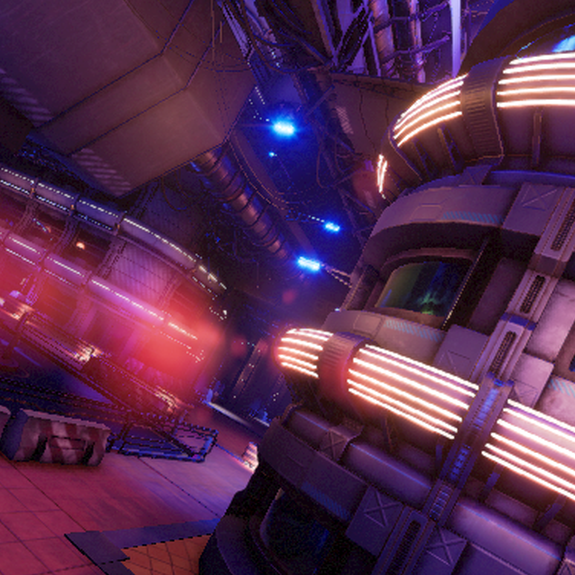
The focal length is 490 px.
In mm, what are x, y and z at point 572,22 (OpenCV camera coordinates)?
(4812, -4423, 9377)

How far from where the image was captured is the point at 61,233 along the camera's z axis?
36685 millimetres

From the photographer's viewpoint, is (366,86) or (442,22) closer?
(366,86)

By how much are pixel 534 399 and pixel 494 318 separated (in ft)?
4.44

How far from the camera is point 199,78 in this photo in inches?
677

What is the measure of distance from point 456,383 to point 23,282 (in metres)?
35.0

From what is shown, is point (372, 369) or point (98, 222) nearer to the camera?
point (372, 369)

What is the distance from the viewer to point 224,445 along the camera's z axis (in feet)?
74.6

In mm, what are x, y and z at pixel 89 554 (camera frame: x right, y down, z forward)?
(-2964, 3998, 6683)

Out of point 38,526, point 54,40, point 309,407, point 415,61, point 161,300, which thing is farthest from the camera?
point 161,300

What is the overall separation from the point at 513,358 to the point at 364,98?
1169cm

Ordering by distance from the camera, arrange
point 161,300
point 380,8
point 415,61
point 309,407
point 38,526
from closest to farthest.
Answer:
1. point 38,526
2. point 309,407
3. point 380,8
4. point 415,61
5. point 161,300

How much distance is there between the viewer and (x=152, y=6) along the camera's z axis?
582 inches

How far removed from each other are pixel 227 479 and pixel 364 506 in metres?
11.1

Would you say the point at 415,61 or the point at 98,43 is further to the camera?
the point at 415,61

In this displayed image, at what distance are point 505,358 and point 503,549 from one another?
2341 millimetres

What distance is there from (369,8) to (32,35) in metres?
11.4

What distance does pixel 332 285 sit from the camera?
36.5m

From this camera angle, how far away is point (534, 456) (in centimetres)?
539

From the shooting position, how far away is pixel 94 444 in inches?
411

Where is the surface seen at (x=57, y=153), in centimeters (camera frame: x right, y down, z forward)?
(-853, -482, 1821)

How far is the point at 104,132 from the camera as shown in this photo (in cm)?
1727

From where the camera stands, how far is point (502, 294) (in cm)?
730
